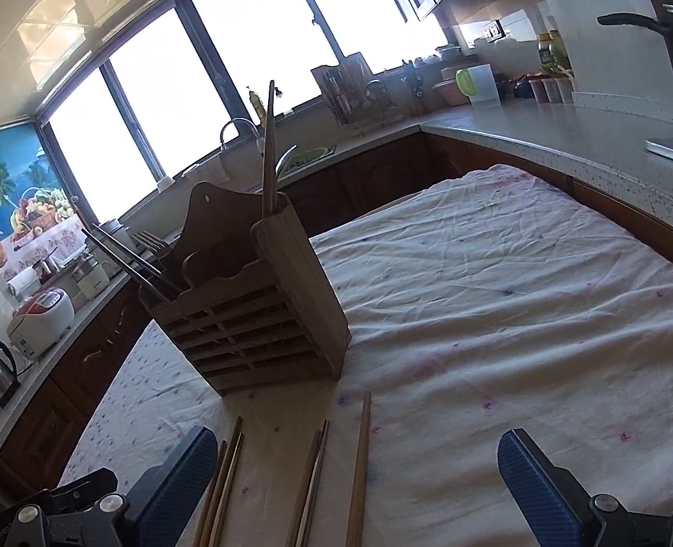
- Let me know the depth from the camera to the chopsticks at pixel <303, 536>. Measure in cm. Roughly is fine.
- Approx. 16 centimetres
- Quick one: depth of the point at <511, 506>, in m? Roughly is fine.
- Approx. 0.13 metres
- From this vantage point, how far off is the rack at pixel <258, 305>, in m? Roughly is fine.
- Approx. 0.25 metres
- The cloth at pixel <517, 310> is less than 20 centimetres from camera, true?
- No
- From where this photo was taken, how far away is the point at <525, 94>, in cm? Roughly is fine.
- Approx. 103 centimetres
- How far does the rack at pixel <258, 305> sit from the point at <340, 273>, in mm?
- Approx. 201 millimetres
